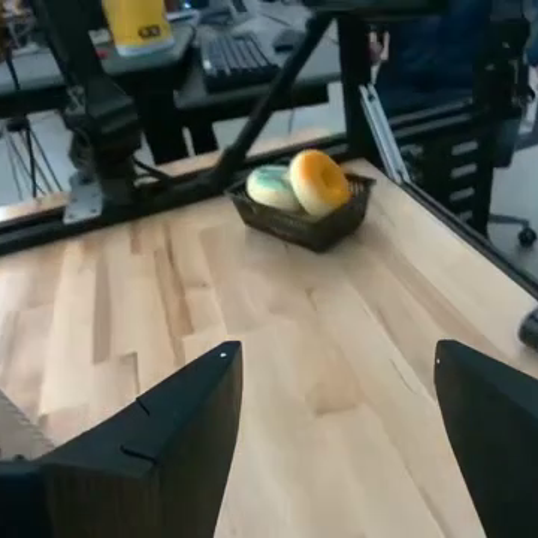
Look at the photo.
How far ahead of the fingertips is the dark basket at column 307, row 226, measured along the gripper's pointing direction, in inches? 16.5 in
